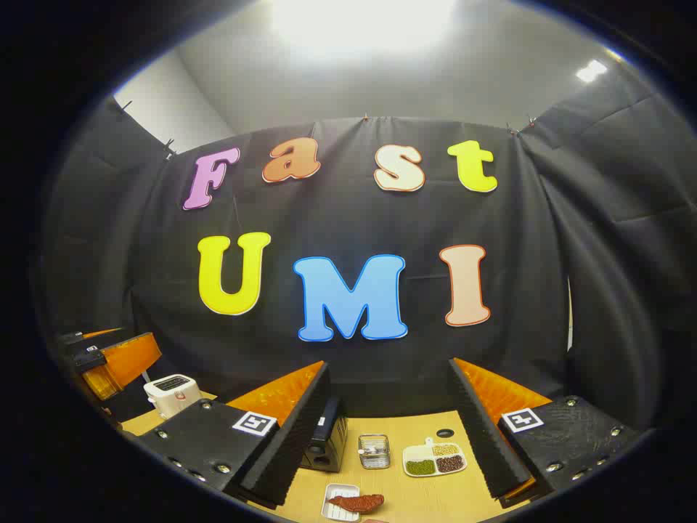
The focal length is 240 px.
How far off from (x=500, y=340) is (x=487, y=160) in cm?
80.3

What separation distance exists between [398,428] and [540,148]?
1.319 metres

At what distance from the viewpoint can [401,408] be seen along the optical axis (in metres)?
0.638

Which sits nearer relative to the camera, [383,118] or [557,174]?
[557,174]

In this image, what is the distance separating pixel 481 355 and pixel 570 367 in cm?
36.6

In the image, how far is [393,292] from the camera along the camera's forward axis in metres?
0.717

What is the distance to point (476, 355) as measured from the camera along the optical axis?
0.647 meters

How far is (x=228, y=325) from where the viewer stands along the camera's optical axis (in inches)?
28.91

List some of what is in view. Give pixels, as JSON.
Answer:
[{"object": "divided white dish", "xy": [434, 459]}, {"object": "small white tray", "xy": [334, 508]}, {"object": "white toaster", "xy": [171, 393]}, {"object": "small clear container", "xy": [374, 450]}]

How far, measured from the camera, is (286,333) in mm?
722

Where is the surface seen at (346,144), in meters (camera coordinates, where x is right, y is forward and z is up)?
(-0.024, 0.812, 0.517)

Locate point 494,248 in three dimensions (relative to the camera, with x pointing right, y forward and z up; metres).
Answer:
(0.504, 0.694, 0.056)

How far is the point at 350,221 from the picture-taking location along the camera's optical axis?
76.0cm

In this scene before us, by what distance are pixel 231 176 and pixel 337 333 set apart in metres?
0.808

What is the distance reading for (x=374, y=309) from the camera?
0.715 m

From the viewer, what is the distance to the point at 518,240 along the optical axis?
66.6cm
